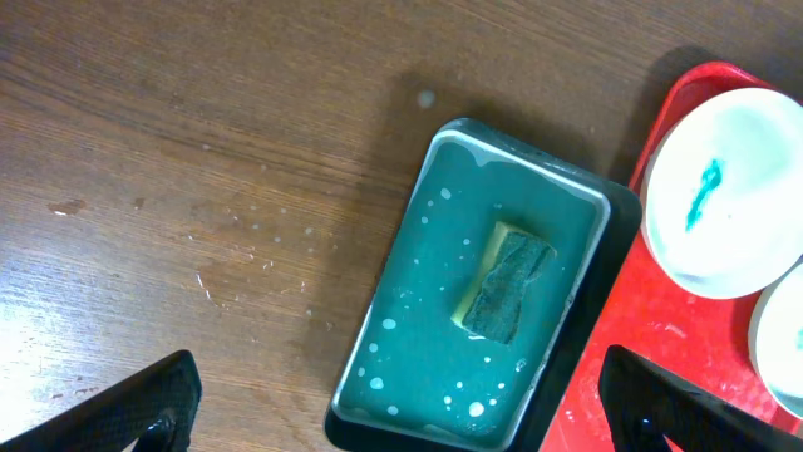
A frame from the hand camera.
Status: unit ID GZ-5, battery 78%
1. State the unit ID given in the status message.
The unit ID is GZ-5.
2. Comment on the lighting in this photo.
The scene is brightly lit, with soft shadows and a glare on the wooden surface at the lower left.
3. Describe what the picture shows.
A green and yellow sponge lies in a wet, dark-rimmed teal tray on a wooden surface, next to a red tray holding white round dishes, with two black gripper fingers at the bottom edge.
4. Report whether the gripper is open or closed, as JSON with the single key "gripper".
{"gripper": "open"}
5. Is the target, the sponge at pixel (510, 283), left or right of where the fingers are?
Right
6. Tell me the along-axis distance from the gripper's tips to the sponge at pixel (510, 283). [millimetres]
219 millimetres
